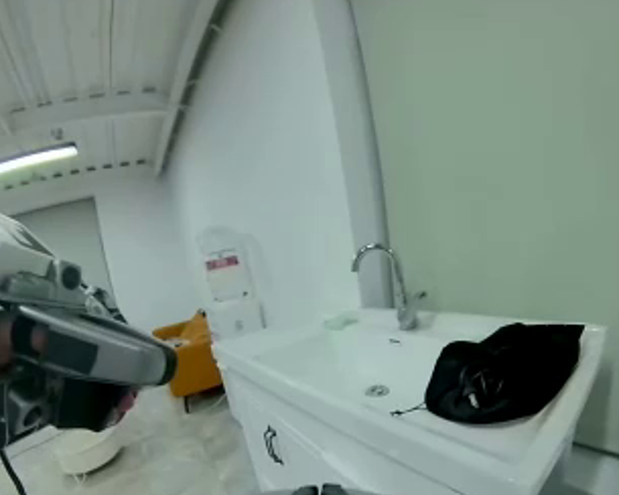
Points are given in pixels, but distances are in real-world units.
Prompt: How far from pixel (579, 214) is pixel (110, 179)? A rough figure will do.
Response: 4.60 m

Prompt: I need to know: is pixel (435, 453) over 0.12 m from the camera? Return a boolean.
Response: true

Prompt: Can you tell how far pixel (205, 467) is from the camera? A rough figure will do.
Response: 1.26 m

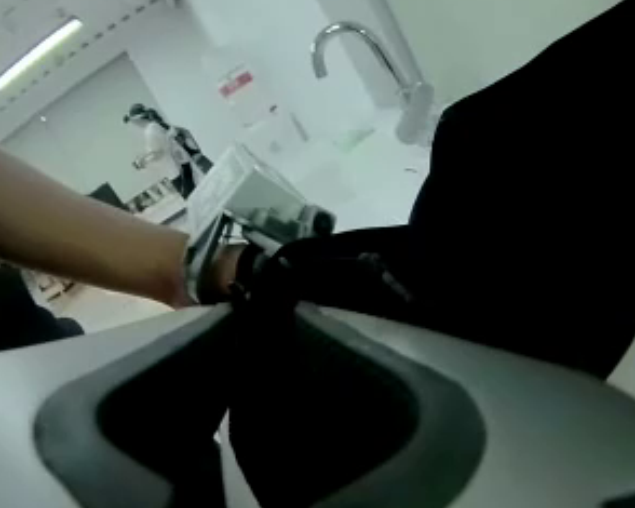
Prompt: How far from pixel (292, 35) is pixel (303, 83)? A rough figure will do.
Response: 0.24 m

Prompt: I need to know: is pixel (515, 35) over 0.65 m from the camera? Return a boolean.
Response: false

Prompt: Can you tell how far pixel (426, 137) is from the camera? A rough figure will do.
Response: 0.50 m

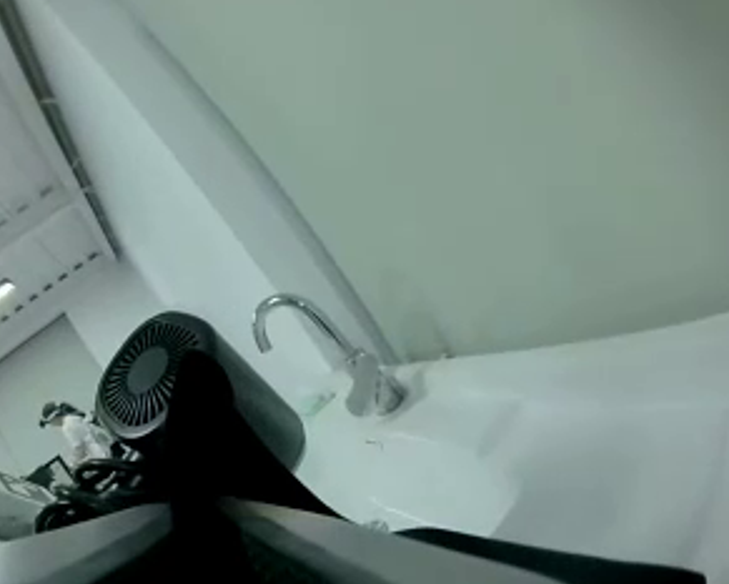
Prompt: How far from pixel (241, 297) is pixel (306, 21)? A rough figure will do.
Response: 0.73 m

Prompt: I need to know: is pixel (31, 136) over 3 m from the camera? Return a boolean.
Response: false

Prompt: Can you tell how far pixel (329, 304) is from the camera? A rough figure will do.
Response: 0.84 m

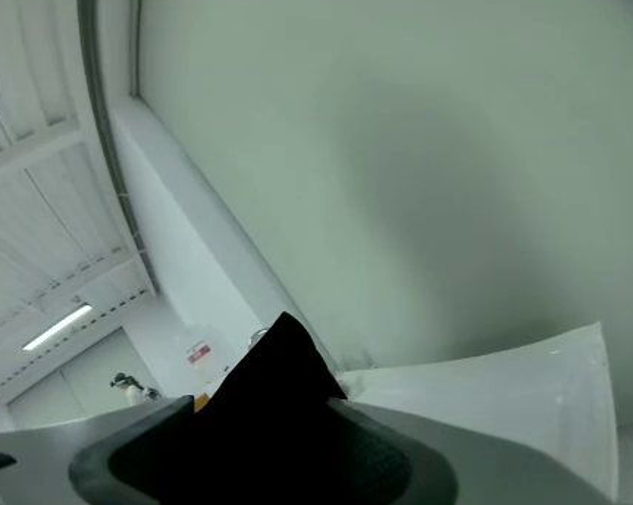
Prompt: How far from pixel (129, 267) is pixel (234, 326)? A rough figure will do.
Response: 2.74 m

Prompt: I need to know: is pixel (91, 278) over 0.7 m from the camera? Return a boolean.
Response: true

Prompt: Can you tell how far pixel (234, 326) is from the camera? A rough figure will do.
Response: 0.95 m

